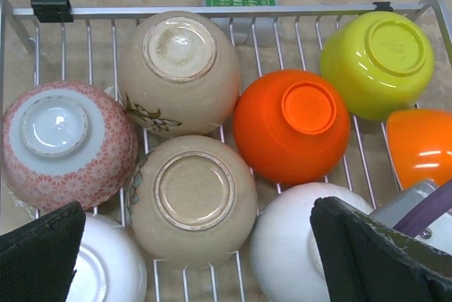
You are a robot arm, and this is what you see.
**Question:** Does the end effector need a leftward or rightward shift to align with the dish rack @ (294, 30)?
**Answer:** right

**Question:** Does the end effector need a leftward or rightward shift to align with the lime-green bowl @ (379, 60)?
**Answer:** right

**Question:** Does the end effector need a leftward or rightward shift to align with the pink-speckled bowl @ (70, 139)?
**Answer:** left

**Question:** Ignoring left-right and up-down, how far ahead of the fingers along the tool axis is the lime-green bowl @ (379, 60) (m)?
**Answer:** 0.206

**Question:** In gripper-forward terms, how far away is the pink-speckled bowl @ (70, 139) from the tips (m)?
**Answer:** 0.107

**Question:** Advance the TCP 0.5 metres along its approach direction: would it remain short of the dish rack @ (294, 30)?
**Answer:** No.

